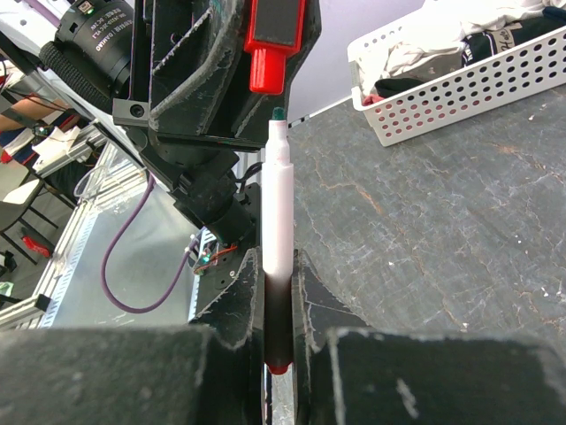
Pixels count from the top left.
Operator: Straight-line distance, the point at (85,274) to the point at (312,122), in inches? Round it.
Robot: 21 in
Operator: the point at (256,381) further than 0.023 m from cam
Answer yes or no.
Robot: Yes
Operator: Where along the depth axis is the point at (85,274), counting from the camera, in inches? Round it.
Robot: 30 in
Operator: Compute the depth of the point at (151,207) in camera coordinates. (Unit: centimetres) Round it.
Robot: 81 cm
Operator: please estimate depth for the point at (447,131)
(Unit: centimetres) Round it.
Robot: 52 cm
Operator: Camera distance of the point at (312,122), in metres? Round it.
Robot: 0.71 m
